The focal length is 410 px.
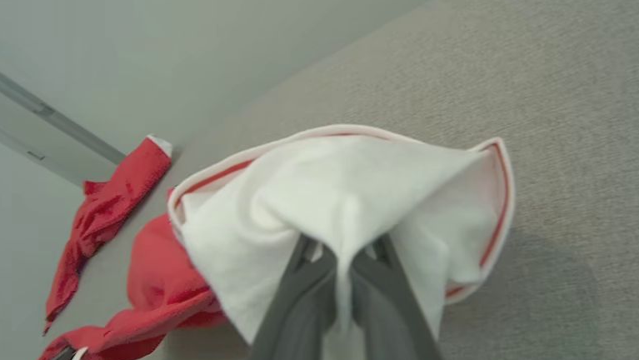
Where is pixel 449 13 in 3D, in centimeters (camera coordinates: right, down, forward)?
(12.6, -16.1, 39.1)

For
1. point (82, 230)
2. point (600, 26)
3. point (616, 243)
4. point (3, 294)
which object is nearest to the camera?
point (616, 243)

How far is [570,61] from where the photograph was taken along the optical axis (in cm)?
26.2

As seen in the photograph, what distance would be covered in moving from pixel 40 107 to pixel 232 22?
0.636 meters

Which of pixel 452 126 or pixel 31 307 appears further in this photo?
pixel 31 307

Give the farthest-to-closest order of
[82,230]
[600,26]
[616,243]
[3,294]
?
1. [3,294]
2. [82,230]
3. [600,26]
4. [616,243]

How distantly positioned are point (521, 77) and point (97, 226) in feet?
1.838

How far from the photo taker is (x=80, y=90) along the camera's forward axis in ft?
3.369

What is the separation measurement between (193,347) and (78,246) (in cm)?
37.4

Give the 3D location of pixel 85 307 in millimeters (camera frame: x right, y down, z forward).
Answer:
(-303, 165, 535)

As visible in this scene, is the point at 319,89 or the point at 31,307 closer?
the point at 319,89

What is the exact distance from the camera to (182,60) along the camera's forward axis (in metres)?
0.906

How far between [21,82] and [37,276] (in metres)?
0.481

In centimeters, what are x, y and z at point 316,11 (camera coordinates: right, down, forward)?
(-0.6, -31.7, 76.5)

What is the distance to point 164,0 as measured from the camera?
0.795 m

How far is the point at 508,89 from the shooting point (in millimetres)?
280

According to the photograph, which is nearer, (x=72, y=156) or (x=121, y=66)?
(x=121, y=66)

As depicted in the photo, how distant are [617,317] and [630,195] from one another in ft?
0.201

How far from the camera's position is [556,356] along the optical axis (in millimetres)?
184

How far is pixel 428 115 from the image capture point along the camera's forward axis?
1.032ft

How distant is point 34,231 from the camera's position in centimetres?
98.7

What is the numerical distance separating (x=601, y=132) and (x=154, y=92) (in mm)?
973

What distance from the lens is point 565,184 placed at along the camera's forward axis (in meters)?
0.219
